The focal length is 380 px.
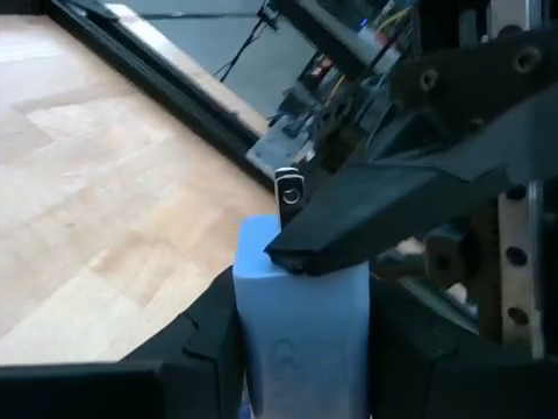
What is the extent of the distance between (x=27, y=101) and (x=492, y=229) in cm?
34.6

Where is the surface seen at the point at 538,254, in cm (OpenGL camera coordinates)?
(7.3, -1.3, -11.0)

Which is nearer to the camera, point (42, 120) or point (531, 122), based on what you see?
point (531, 122)

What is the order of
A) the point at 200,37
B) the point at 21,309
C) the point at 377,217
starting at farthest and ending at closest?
the point at 200,37 → the point at 21,309 → the point at 377,217

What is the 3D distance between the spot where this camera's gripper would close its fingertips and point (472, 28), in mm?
92

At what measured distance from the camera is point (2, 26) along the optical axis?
0.351 m

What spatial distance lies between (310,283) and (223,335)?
19 millimetres

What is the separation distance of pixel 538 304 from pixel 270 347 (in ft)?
0.284

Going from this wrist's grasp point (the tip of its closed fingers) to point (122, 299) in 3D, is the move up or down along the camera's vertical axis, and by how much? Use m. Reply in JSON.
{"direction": "down", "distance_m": 0.038}

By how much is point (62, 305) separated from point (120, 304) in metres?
0.034

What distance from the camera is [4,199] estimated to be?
0.761ft

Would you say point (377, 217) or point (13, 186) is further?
point (13, 186)

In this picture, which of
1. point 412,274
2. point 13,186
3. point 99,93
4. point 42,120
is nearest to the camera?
point 13,186

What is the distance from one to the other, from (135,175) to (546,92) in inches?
12.03

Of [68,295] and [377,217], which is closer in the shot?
[377,217]

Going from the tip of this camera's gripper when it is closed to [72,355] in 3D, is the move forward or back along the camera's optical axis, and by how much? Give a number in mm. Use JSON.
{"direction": "forward", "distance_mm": 87}

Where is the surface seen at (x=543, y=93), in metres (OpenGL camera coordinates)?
(0.052, 0.023, -0.076)

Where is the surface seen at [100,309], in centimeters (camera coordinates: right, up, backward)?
(-11.0, -6.1, -22.4)

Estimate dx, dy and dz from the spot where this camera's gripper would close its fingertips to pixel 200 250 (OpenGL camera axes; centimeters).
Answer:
(-7.0, -1.4, -20.0)

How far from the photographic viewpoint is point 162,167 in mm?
355

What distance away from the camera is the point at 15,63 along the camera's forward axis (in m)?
0.326

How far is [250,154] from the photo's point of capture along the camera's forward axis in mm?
431

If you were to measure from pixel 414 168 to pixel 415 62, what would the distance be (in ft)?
0.156

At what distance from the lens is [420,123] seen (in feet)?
0.329

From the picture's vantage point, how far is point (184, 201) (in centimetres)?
33.9

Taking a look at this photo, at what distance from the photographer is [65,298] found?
0.215 meters

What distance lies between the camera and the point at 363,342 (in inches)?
3.10
